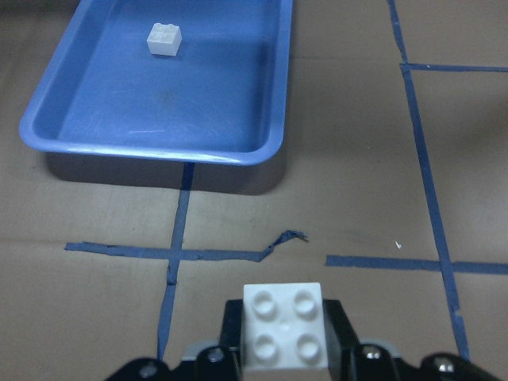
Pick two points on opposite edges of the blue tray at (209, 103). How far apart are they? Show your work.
Actual span ≈ 26.4 cm
Opposite edges: (47, 68), (286, 83)
Span in pixels = √((286 - 47)² + (83 - 68)²) = 239 px
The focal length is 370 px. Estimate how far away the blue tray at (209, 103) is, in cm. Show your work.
Distance = focal length × actual span / span in pixels = 370 × 26.4 / 239 = 40.9 cm
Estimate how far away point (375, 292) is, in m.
0.32
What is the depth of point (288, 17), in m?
0.44
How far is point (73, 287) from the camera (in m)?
0.32
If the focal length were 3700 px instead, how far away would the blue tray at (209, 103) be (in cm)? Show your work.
Distance = focal length × actual span / span in pixels = 3700 × 26.4 / 239 = 408.7 cm
